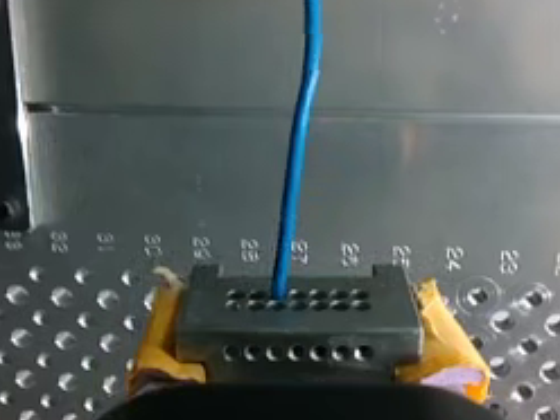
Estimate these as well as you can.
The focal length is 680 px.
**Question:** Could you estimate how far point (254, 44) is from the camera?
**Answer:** 25.0 cm

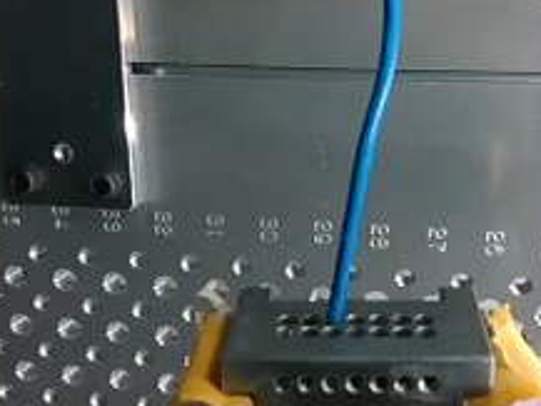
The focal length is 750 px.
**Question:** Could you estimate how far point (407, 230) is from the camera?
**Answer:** 25.6 cm

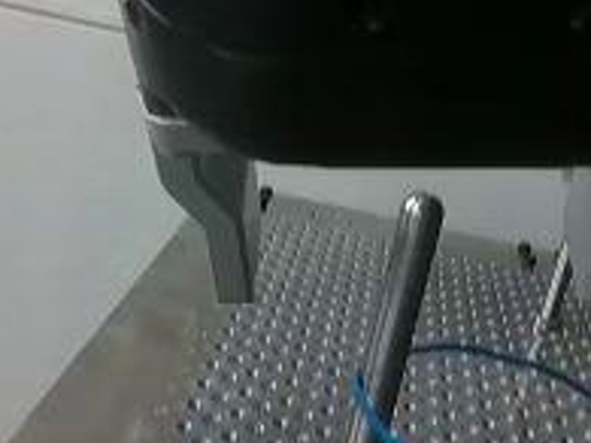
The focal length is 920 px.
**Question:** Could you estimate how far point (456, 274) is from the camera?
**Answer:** 64.1 cm

